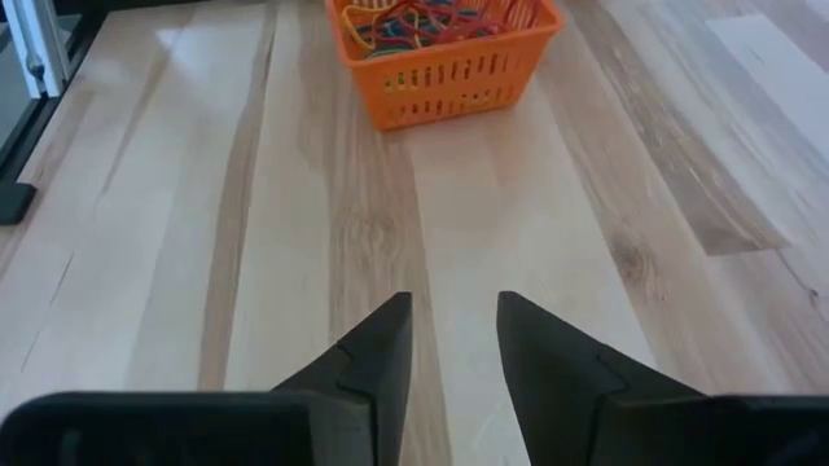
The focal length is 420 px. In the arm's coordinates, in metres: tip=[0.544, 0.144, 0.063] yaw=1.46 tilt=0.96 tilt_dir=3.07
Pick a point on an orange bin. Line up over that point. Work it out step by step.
Orange bin: at (442, 82)
Spot straight below the gripper: (451, 384)
Gap right in the picture ≈ 0.000 m
Gap up in the picture ≈ 0.147 m
Picture right, in the arm's axes = (cos(yaw), sin(yaw)) = (cos(1.46), sin(1.46)) = (0.111, 0.994)
Picture up, in the arm's axes = (-sin(yaw), cos(yaw)) = (-0.994, 0.111)
Move = gap right × picture right + gap up × picture up = 0.000 × (0.111, 0.994) + 0.147 × (-0.994, 0.111) = (-0.146, 0.016) m
Goal = tip + move = (0.544, 0.144) + (-0.146, 0.016) = (0.398, 0.160) m
Length of the move = √((-0.146)² + 0.016²) = 0.147 m
Lined up before the move (within 0.02 m)? 0.147 ≥ 0.02, so no
